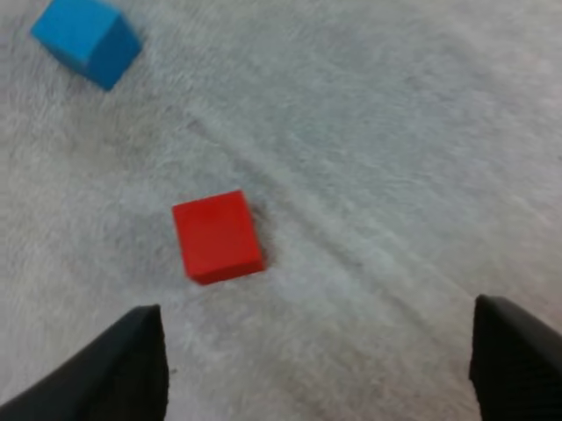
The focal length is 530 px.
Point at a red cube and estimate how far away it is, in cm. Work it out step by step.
Pixel: (217, 238)
Edge pixels: (208, 196), (229, 278)
Apparent size = √((229 - 208)² + (278 - 196)²) = 85 px
True size ≈ 4.9 cm
Distance = focal length · true size / apparent size = 530 · 4.9 / 85 = 30.6 cm
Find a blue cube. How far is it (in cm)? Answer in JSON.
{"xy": [86, 39], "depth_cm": 32.6}
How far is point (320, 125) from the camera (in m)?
0.341
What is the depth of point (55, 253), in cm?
32.8
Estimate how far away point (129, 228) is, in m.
0.330
